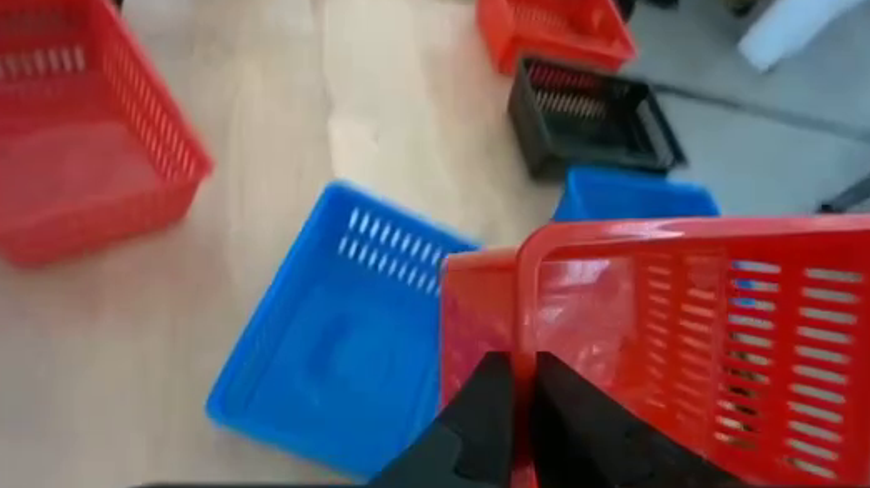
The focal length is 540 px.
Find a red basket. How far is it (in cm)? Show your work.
Location: (545, 17)
Opposite edges: (479, 26), (624, 26)
Size in pixels = 624 − 479 = 145 px
Real size ≈ 15.0 cm
Depth = focal length × real size / size in pixels = 540 × 15.0 / 145 = 55.9 cm
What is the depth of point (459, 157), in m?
0.448
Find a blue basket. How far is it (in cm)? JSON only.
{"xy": [325, 388], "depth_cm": 31.1}
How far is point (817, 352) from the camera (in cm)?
15.9
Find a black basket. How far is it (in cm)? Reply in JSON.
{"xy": [585, 114], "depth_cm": 53.3}
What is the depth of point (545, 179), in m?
0.465
